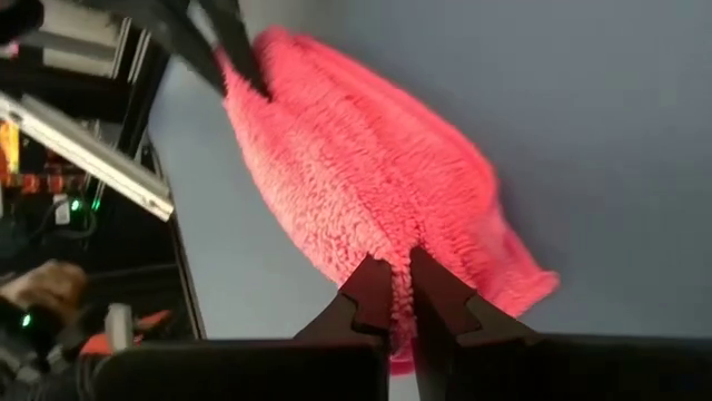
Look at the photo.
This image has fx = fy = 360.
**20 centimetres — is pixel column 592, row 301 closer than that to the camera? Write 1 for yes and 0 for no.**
1

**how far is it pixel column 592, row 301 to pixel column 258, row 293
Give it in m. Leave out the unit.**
0.171

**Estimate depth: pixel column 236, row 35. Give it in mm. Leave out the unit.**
164

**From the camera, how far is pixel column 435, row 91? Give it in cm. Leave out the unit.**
14.2

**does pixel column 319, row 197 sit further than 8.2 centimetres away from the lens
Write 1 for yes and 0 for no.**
1

